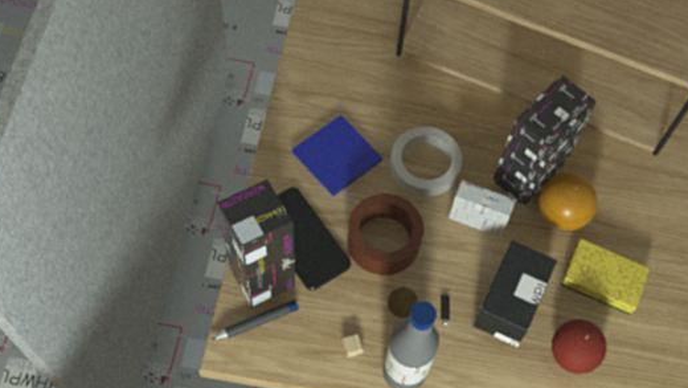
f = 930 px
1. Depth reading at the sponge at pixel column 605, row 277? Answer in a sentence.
The sponge at pixel column 605, row 277 appears at a camera distance of 1.30m.
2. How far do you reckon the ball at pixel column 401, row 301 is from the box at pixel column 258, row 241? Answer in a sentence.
The estimated distance from the box at pixel column 258, row 241 to the ball at pixel column 401, row 301 is 0.24m.
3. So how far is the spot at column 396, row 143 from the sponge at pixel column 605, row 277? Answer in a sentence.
Between the spot at column 396, row 143 and the sponge at pixel column 605, row 277, the distance is 0.36m.
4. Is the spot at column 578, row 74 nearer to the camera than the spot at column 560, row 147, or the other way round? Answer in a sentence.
Of the spot at column 560, row 147 and the spot at column 578, row 74, the shallower in depth is the spot at column 560, row 147.
